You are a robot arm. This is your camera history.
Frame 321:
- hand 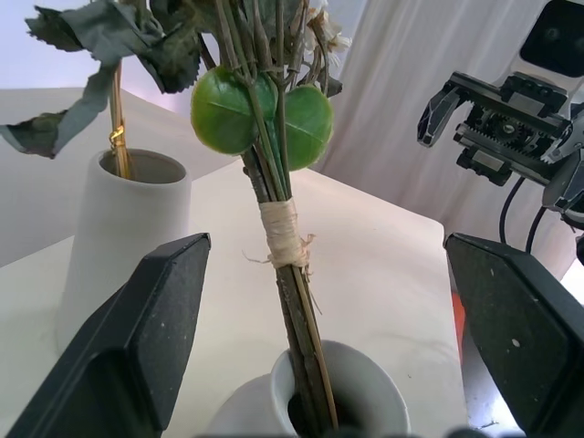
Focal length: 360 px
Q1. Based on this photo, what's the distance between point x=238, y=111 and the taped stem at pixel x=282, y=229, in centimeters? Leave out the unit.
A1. 4.1

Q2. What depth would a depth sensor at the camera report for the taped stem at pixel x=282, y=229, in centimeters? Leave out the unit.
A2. 12.4

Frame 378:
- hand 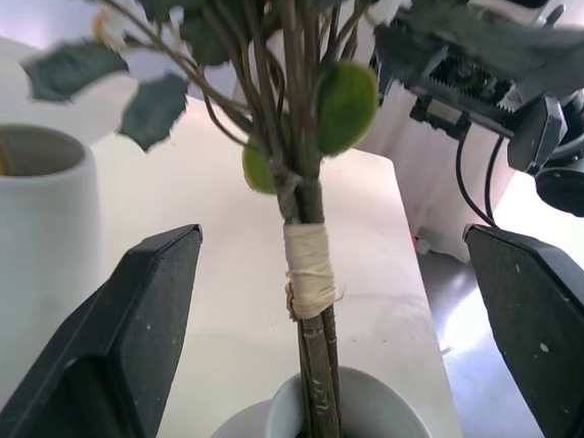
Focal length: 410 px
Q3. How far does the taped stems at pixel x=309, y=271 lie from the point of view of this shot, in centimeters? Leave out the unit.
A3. 9.9

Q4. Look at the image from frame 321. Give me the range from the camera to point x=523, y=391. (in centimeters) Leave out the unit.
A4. 7.0

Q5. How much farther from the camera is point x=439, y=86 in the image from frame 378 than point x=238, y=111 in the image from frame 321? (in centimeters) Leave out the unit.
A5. 10.5

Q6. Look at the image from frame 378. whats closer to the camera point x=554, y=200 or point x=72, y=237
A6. point x=72, y=237

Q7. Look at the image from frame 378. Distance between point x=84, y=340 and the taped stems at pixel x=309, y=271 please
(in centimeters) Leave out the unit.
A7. 5.3

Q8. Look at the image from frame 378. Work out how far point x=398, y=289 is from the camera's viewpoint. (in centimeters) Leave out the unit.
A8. 41.7

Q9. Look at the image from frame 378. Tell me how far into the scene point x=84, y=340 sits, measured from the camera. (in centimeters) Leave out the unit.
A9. 6.0

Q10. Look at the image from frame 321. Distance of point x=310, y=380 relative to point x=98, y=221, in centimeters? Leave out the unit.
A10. 14.4

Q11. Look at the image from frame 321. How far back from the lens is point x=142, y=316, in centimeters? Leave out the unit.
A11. 6.3

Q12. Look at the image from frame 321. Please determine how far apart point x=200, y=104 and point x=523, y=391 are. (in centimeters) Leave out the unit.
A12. 11.1

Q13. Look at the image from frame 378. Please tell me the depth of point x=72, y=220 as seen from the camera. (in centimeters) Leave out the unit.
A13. 17.2

